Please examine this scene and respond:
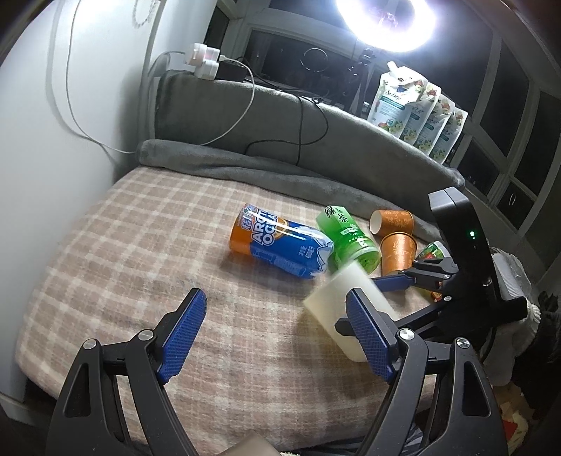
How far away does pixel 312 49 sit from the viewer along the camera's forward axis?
82.1 cm

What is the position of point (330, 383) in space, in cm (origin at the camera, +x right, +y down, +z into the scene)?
(5.6, 15.6, 18.0)

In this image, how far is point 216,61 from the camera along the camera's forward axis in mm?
322

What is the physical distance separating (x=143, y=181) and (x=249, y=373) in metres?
0.37

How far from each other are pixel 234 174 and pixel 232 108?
138 mm

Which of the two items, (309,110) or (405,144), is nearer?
(309,110)

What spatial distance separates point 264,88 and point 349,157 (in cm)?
23.1

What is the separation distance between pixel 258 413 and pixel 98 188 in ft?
1.51

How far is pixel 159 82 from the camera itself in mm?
319

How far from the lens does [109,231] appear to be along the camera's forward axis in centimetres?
23.9

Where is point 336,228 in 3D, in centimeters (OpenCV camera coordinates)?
(9.0, -0.8, 31.7)

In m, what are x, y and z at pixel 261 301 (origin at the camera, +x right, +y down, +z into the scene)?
(-0.017, 0.078, 0.239)

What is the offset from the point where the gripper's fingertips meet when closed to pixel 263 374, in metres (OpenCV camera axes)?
(-0.012, 0.100, 0.044)

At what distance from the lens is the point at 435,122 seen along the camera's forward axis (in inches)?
17.54

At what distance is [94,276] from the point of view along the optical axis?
183 mm

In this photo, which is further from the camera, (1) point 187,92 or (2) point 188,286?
(1) point 187,92

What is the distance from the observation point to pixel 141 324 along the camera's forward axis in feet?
0.56

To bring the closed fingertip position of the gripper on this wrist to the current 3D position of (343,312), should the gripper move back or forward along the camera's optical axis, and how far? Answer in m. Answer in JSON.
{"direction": "forward", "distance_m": 0.056}

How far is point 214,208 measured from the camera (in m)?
0.34

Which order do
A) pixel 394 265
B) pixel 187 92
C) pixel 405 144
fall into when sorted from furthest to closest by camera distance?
1. pixel 405 144
2. pixel 187 92
3. pixel 394 265

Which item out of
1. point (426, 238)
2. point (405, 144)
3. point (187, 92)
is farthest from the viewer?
point (426, 238)

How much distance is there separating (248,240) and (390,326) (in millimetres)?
197

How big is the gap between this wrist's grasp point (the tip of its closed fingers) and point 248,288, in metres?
0.13

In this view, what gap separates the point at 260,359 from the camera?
0.609 feet

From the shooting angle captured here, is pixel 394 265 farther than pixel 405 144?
No

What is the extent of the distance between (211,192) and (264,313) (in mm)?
242

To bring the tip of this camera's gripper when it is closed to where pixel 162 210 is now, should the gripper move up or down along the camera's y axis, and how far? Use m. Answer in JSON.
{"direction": "up", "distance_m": 0.070}
